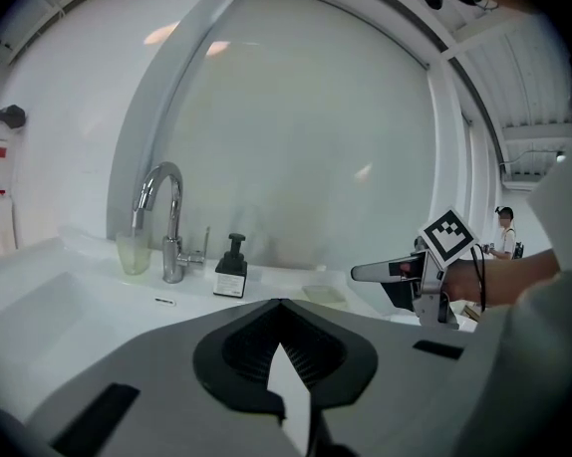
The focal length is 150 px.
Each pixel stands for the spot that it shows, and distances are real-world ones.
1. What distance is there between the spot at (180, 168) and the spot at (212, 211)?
19.5 centimetres
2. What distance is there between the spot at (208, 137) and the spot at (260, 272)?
48.8 centimetres
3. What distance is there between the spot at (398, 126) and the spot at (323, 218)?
73.1 centimetres
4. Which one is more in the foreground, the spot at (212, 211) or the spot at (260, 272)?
The spot at (260, 272)
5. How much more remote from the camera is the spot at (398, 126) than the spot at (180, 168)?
21.4 centimetres
